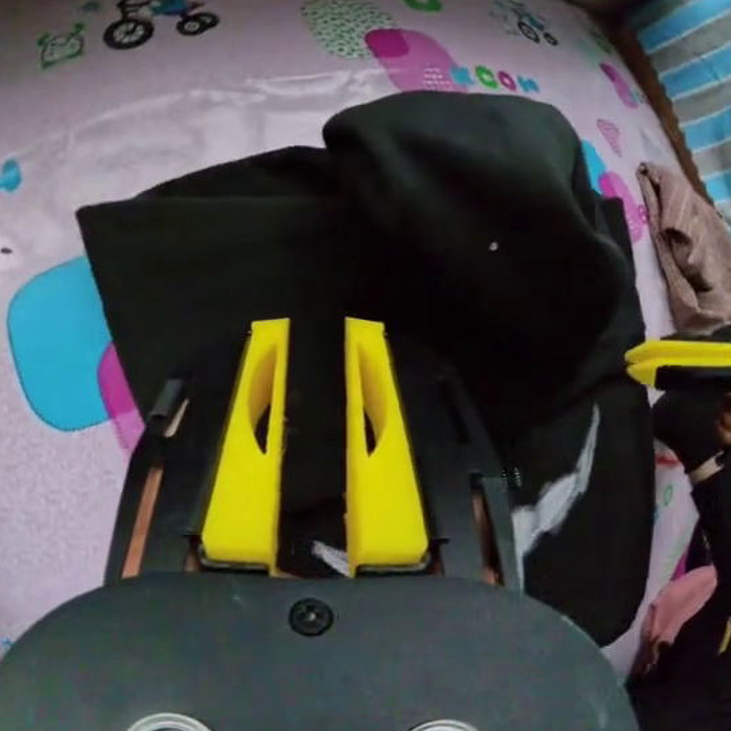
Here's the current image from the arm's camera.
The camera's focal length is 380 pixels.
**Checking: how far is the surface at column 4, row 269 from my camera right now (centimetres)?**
21.2 centimetres

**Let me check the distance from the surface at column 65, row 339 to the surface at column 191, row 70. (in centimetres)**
29.6 centimetres

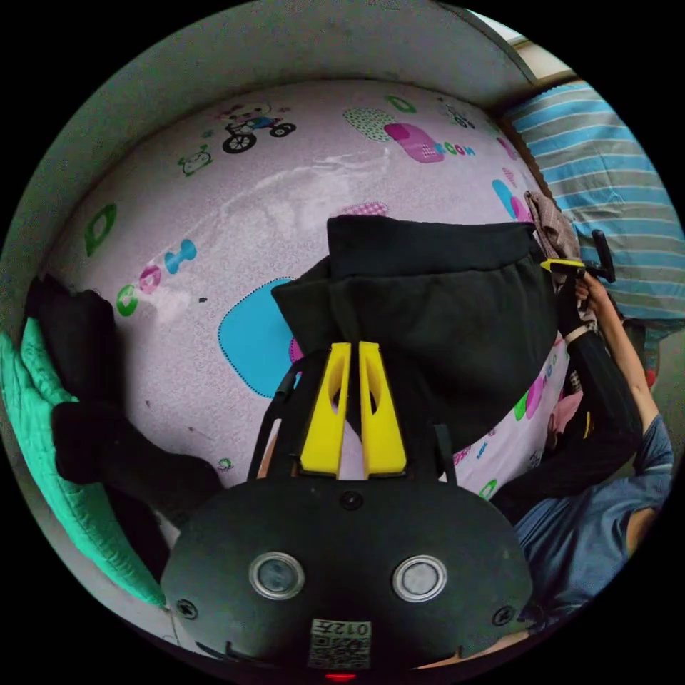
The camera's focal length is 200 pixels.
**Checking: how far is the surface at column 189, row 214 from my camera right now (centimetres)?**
19.5 centimetres

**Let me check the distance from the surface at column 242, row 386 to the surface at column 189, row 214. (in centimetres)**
25.9 centimetres

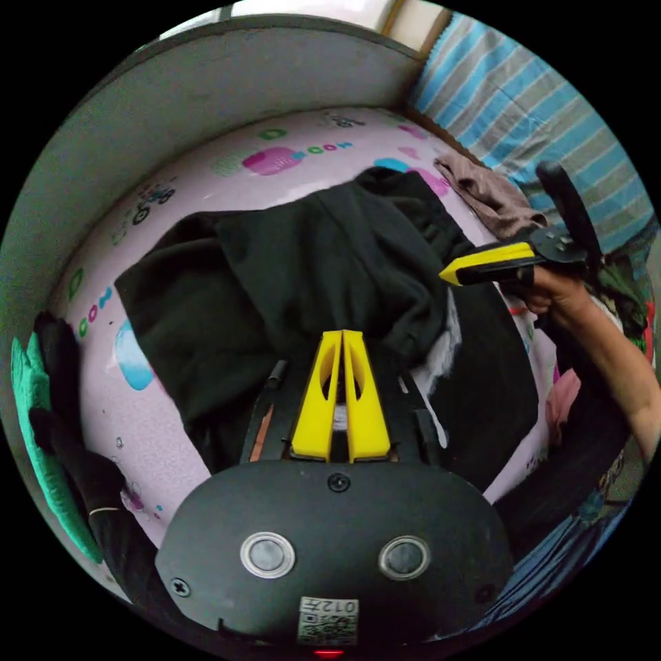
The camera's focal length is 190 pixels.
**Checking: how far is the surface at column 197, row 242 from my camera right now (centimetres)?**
21.7 centimetres

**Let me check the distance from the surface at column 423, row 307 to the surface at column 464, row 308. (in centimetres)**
13.4 centimetres

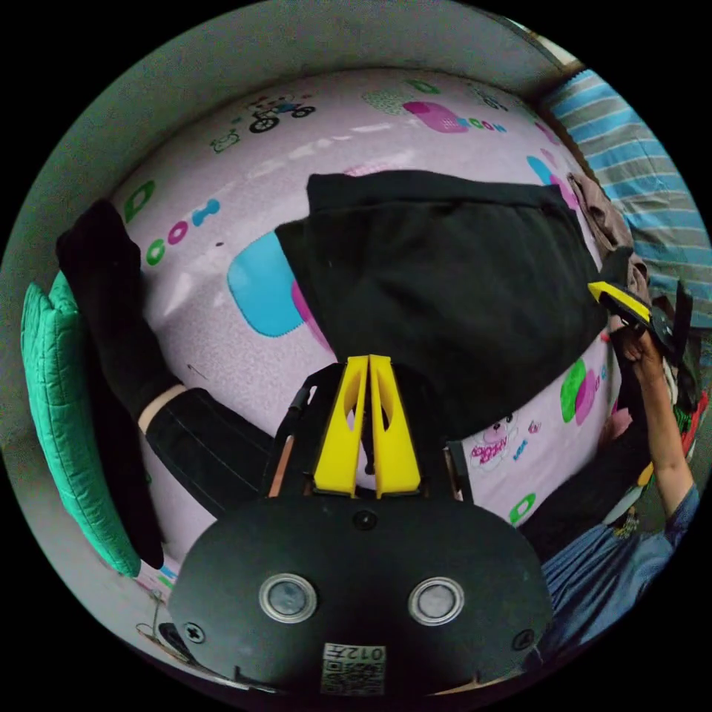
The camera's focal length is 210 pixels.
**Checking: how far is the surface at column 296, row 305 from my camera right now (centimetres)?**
25.0 centimetres

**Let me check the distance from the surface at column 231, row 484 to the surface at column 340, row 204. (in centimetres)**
31.6 centimetres

